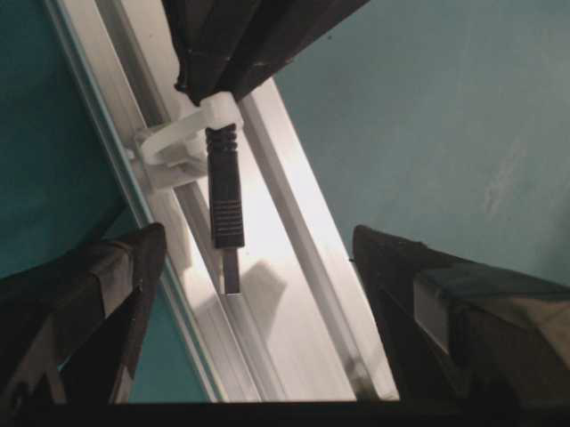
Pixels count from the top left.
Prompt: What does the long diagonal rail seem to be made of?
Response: It seems to be made of metal, probably aluminum.

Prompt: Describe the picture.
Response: A close-up from a gripper camera shows a slim black plug-like piece and a pale strap in front of a silvery rail, with dark gripper fingers at the edges and a teal background.

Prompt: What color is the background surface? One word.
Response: Teal

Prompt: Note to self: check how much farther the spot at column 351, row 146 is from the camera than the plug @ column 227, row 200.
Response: Roughly 7.1 cm farther from the camera.

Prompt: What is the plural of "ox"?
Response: Oxen

